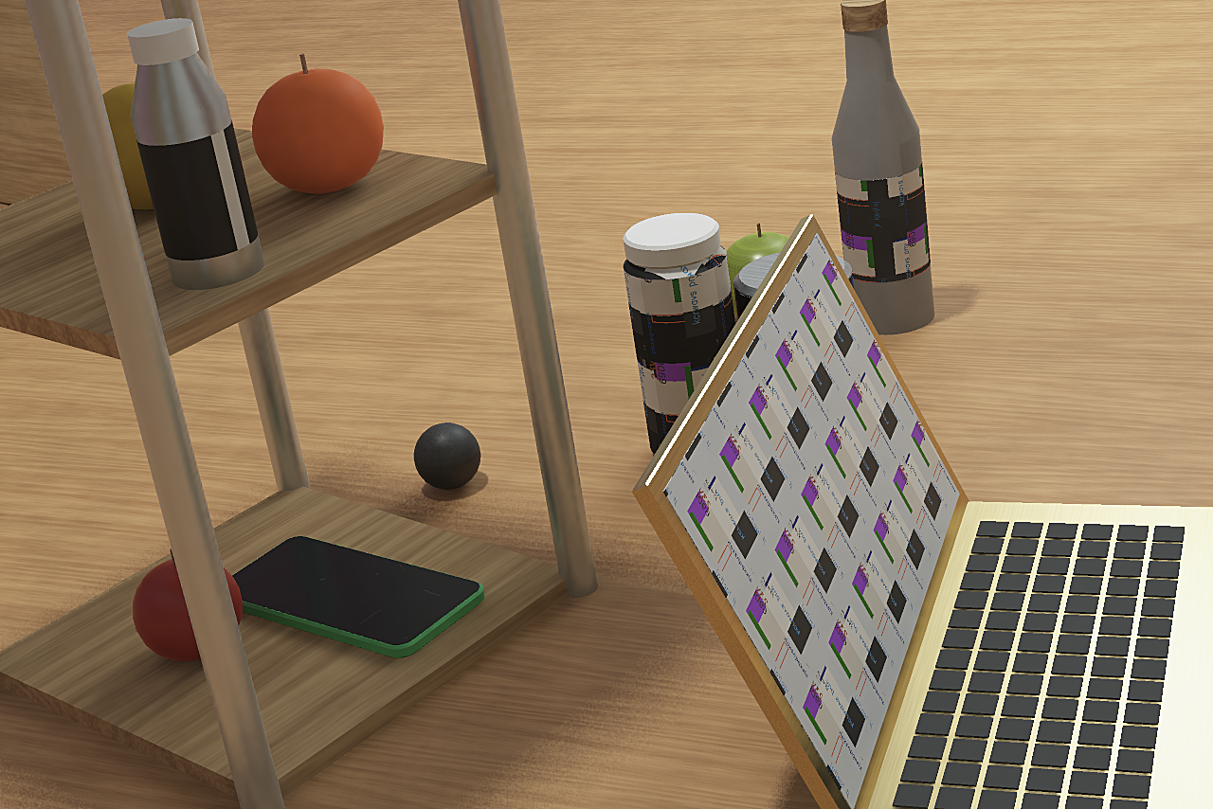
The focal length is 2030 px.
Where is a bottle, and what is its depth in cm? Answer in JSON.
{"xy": [880, 180], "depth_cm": 137.3}
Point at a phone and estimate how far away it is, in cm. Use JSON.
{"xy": [354, 596], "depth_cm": 115.3}
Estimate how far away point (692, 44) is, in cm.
218.7
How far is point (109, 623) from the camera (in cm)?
118.2
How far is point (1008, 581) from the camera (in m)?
1.08
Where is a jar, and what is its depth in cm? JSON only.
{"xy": [676, 310], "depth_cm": 122.8}
